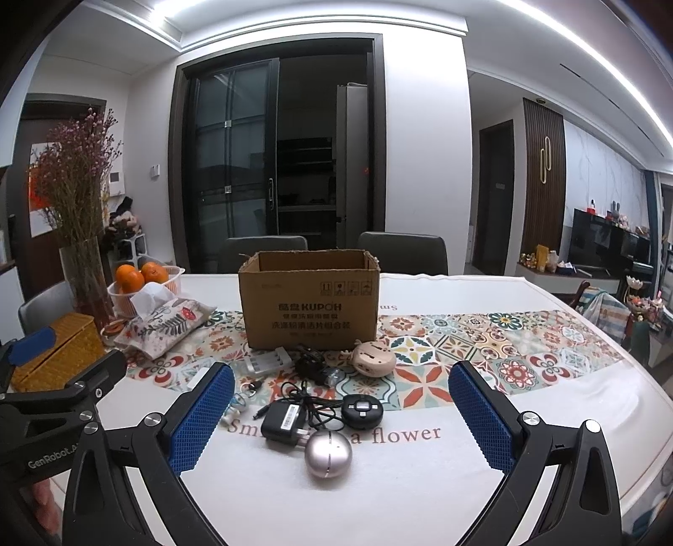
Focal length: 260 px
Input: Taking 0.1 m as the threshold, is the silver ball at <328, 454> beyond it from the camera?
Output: yes
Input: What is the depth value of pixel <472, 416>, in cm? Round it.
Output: 8
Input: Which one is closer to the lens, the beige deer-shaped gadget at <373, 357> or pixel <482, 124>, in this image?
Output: beige deer-shaped gadget at <373, 357>
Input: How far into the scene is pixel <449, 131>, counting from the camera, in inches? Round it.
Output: 53
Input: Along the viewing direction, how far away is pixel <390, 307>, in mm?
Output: 623
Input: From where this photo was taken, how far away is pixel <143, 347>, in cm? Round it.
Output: 37
